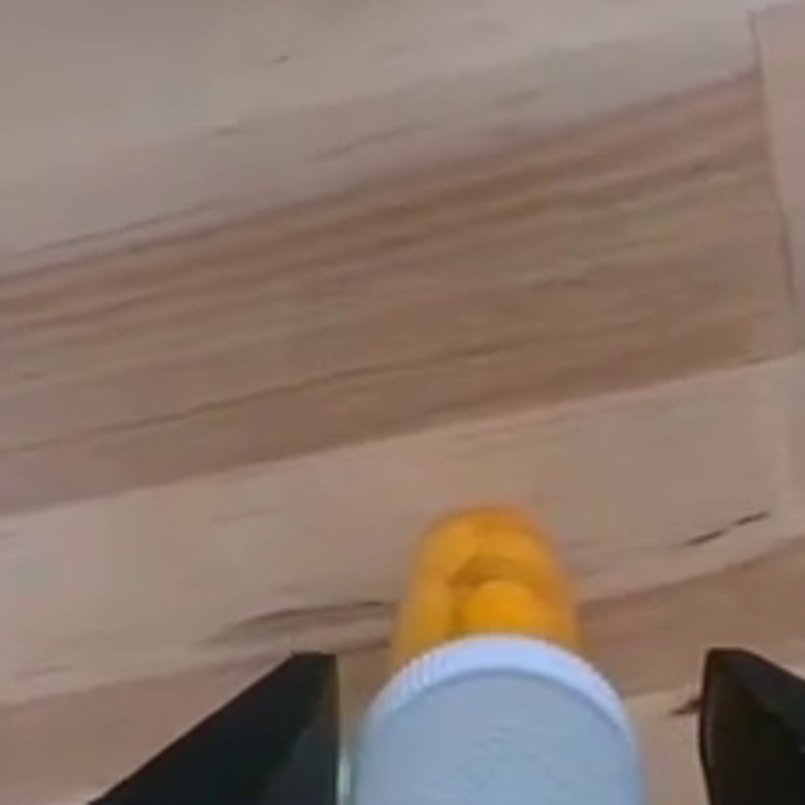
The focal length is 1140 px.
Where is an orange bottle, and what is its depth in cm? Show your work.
Position in the image: (491, 743)
Edges: (365, 715), (628, 715)
Size in pixels = 628 - 365 = 263 px
Physical size ≈ 2.3 cm
Distance from the camera = focal length * physical size / size in pixels = 1140 * 2.3 / 263 = 10.0 cm
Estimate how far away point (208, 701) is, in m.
0.170
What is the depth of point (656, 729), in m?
0.169
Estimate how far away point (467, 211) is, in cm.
15.3
